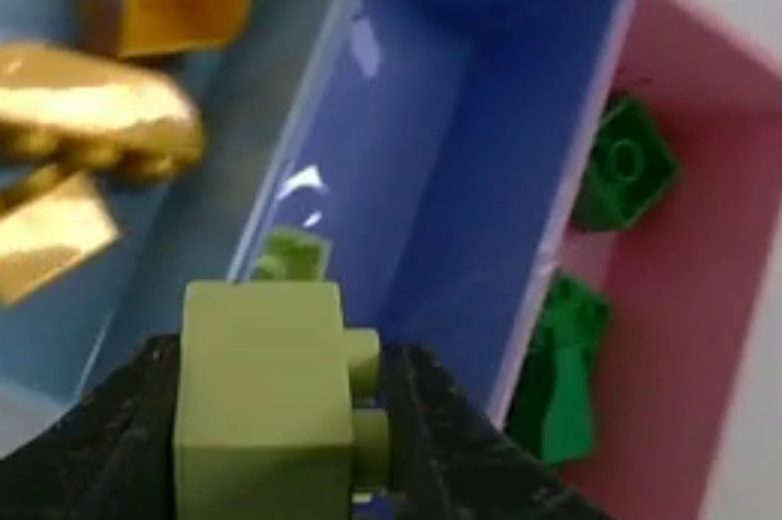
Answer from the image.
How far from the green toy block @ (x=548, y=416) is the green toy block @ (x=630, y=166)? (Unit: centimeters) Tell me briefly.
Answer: The distance is about 8.8 cm.
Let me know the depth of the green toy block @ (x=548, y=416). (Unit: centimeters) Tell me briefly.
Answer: The green toy block @ (x=548, y=416) sits about 33.9 cm away.
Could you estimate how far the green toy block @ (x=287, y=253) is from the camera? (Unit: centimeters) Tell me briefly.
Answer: Estimated at 31.4 cm.
